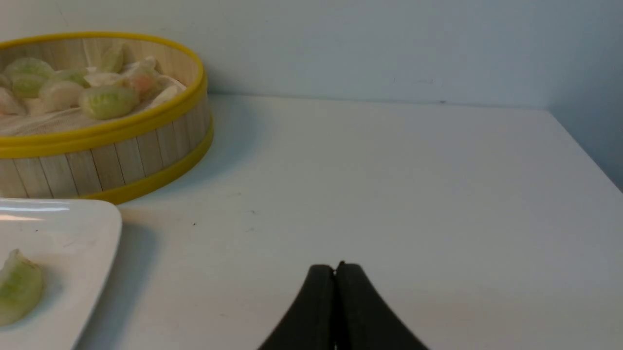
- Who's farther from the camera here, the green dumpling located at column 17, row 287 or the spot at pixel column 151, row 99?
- the spot at pixel column 151, row 99
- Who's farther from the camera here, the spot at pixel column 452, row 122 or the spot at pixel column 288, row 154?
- the spot at pixel column 452, row 122
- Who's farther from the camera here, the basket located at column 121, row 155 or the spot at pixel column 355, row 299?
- the basket located at column 121, row 155
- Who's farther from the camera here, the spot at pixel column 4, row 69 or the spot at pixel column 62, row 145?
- the spot at pixel column 4, row 69
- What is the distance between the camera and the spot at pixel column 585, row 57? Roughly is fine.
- about 55 cm
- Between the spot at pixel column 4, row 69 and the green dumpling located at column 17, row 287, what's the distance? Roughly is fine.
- about 33 cm
